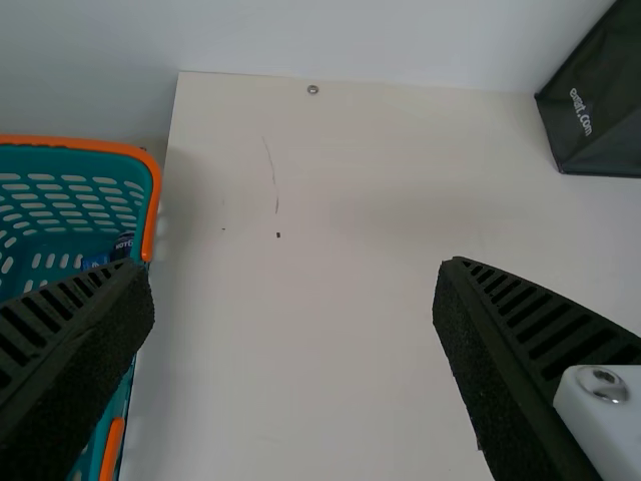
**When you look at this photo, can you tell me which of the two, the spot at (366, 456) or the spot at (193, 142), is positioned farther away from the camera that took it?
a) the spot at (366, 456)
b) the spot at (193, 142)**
b)

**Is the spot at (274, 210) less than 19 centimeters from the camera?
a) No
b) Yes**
a)

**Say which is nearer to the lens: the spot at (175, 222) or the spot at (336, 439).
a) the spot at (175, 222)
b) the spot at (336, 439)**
b)

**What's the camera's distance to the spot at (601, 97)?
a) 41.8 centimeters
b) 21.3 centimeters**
a)

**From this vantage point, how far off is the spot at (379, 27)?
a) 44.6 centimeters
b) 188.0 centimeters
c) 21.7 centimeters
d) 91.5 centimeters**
a)

